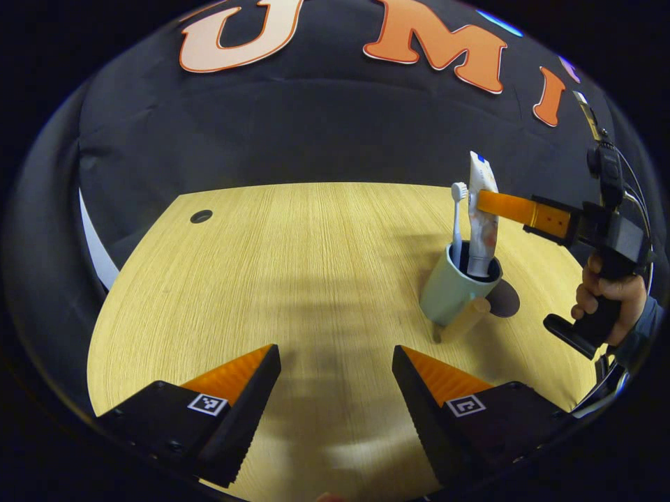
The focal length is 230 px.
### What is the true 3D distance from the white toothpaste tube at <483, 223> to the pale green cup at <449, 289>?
3.7in.

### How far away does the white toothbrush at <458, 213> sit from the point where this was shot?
8.5in.

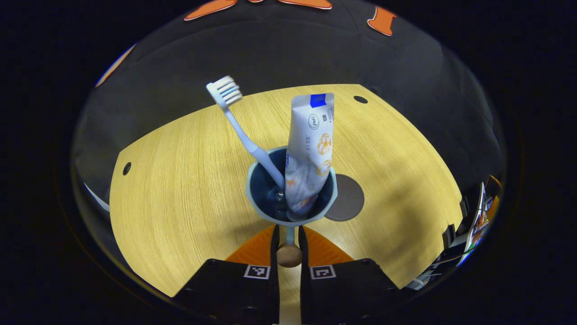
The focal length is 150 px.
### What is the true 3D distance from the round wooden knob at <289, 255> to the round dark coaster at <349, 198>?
6.4in.

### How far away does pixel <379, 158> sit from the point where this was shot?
10.5in.

